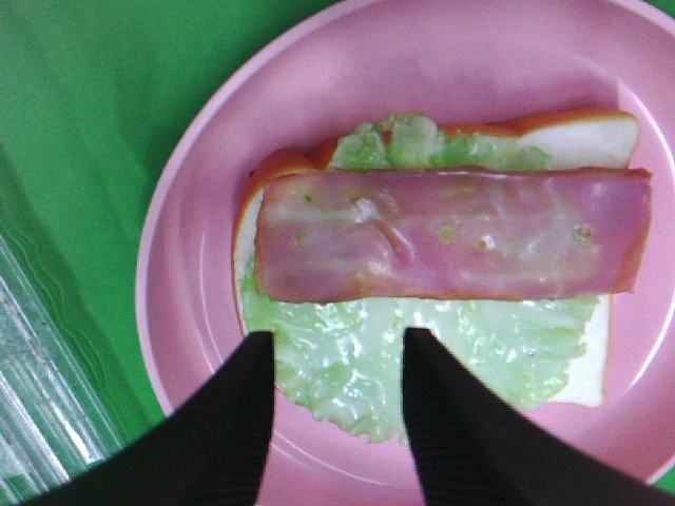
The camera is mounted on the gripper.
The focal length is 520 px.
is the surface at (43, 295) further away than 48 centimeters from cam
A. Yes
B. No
B
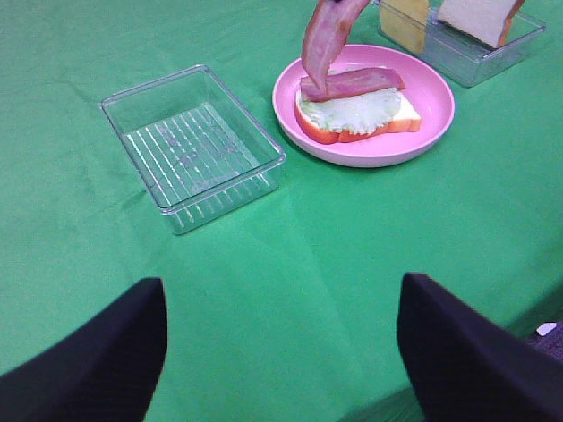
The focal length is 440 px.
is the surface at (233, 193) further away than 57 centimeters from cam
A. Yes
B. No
B
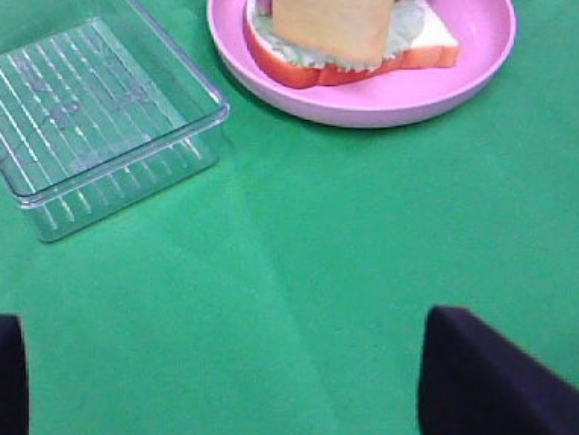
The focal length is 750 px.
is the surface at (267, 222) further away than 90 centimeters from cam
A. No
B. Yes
A
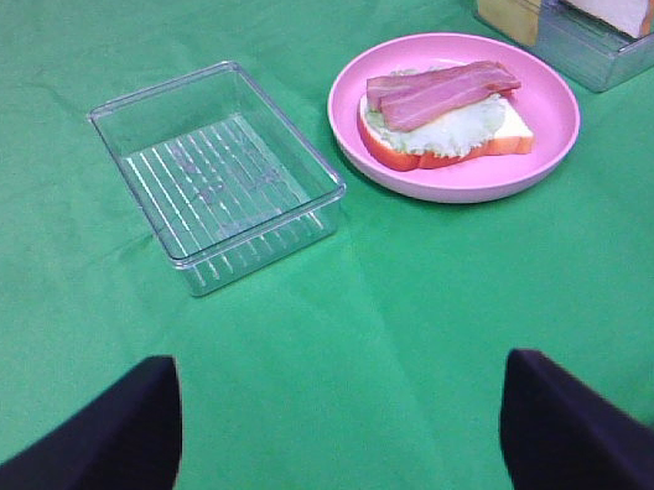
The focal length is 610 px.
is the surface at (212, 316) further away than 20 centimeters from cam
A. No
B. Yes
B
